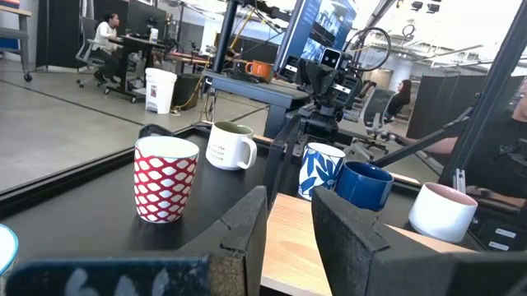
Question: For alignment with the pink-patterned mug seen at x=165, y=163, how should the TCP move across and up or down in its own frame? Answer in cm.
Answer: Move 13.9 centimetres left and 7.7 centimetres down.

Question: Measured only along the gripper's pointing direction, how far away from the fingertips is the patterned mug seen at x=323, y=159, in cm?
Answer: 39.3 centimetres ahead.

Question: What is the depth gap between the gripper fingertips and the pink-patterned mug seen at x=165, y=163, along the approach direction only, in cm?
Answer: That'd be 21.9 centimetres.

